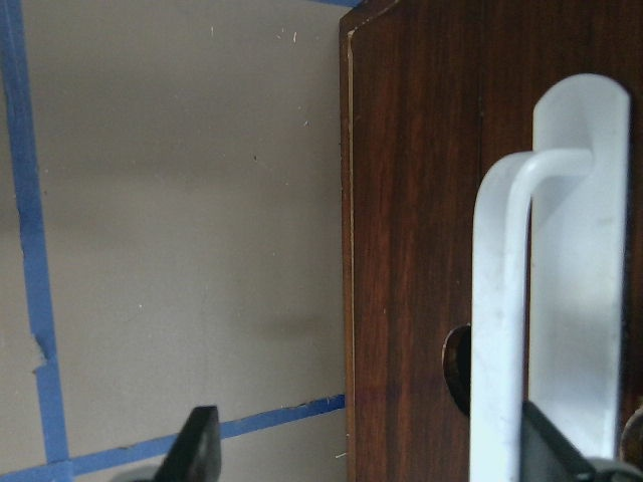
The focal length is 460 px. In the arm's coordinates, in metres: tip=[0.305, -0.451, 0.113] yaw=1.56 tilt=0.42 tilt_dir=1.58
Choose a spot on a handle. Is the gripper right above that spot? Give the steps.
Handle: pixel (570, 180)
Spot straight below the gripper: (261, 329)
Offset right in the image: about 0.048 m
Offset up in the image: about 0.078 m
Image right, in the arm's axes = (cos(yaw), sin(yaw)) = (cos(1.56), sin(1.56)) = (0.011, 1.000)
Image up, in the arm's axes = (-sin(yaw), cos(yaw)) = (-1.000, 0.011)
Move = offset right * image right + offset up * image up = 0.048 * (0.011, 1.000) + 0.078 * (-1.000, 0.011) = (-0.077, 0.049) m
Target = tip + move = (0.305, -0.451) + (-0.077, 0.049) = (0.228, -0.402) m
Length of the move = sqrt((-0.077)^2 + 0.049^2) = 0.091 m
Lined up (within 0.02 m)? 0.091 >= 0.02, so no
